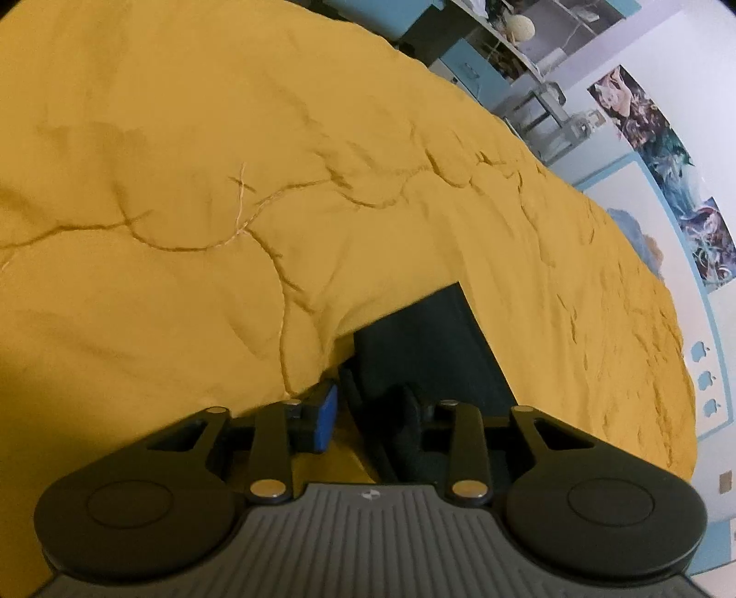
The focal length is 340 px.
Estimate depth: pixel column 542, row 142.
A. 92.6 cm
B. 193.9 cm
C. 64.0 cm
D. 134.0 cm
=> D.
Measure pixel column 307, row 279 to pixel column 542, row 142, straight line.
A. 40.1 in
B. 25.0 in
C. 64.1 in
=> C.
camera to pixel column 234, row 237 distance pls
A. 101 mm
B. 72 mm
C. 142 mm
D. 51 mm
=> C.
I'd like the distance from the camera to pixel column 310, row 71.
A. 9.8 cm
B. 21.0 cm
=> B.
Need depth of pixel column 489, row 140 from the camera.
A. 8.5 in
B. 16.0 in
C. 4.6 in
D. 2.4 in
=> B.
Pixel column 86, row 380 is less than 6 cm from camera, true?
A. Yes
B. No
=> B.
